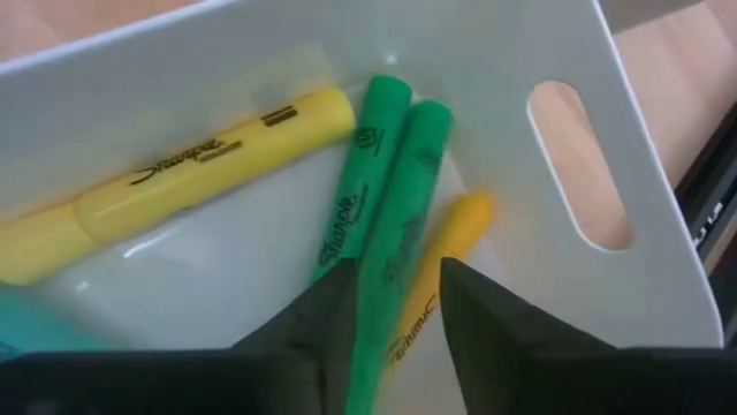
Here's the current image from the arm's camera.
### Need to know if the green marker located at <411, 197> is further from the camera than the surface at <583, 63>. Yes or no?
yes

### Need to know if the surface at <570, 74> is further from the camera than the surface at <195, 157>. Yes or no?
no

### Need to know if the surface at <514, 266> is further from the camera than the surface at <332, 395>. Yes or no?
yes

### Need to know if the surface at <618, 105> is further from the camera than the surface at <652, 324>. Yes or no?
no

